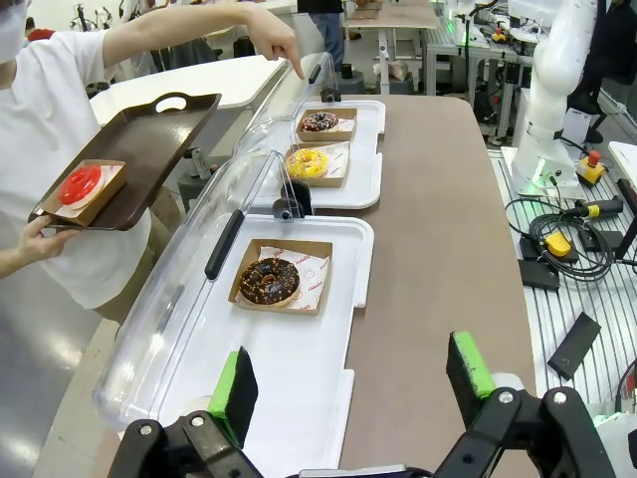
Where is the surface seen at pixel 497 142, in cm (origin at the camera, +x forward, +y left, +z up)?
(231.0, -129.2, 72.7)

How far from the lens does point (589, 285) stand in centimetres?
64.6

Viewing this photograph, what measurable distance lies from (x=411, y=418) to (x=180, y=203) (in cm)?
210.2

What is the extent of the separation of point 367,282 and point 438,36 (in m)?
2.314

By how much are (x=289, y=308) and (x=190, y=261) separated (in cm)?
17.4

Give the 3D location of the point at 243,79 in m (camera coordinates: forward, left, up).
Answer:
(1.350, 0.304, 0.673)

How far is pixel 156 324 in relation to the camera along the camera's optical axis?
1.168 ft

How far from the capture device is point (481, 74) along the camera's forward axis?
102.87 inches

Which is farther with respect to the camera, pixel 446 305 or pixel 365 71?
pixel 365 71

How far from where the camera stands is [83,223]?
1.513 ft

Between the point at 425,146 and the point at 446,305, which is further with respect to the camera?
the point at 425,146

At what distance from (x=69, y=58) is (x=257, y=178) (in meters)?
0.467

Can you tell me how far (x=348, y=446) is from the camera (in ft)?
1.289

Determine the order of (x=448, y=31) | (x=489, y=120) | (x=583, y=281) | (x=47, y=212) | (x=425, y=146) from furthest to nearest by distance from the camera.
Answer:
(x=489, y=120) → (x=448, y=31) → (x=425, y=146) → (x=583, y=281) → (x=47, y=212)

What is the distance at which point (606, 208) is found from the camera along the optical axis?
0.745 m

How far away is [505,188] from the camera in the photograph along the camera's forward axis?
2.947ft

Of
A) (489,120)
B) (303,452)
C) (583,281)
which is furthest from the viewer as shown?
(489,120)

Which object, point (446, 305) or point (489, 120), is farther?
point (489, 120)

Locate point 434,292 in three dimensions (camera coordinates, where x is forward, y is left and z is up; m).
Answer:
(0.536, -0.181, -0.075)

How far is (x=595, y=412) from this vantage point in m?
0.449

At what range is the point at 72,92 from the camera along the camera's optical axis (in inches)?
21.02

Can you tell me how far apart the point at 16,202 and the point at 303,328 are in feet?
1.794

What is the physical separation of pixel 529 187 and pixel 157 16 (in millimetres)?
988
